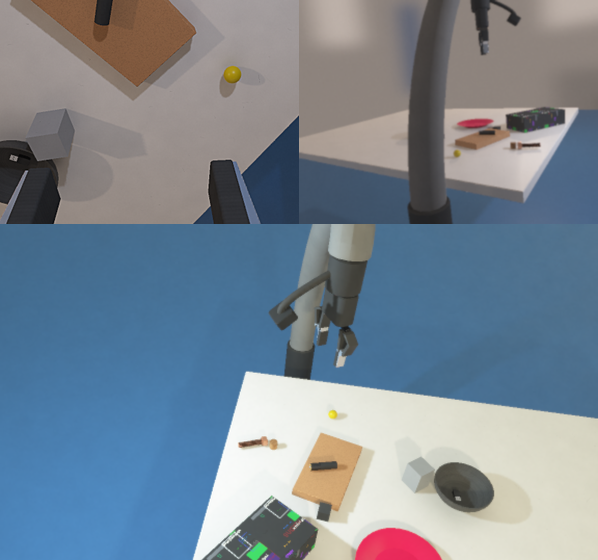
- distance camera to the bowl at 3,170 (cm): 58.6
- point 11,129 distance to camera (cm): 54.2
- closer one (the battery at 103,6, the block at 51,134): battery
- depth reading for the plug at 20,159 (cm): 56.5
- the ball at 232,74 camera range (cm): 46.2
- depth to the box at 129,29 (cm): 42.4
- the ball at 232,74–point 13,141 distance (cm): 35.0
